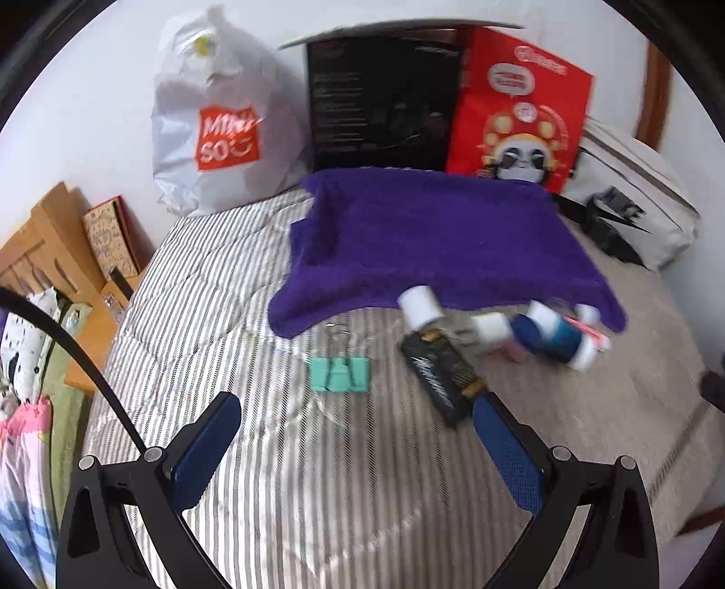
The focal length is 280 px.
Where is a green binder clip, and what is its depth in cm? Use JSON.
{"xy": [340, 373], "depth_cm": 19.0}
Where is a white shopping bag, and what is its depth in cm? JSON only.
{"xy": [217, 122], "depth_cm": 24.3}
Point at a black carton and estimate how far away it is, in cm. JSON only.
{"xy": [385, 94], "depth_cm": 28.8}
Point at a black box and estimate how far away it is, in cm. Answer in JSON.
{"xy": [442, 378], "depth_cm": 18.0}
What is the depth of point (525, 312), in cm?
22.9
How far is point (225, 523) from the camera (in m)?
0.125
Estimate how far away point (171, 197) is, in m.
0.320
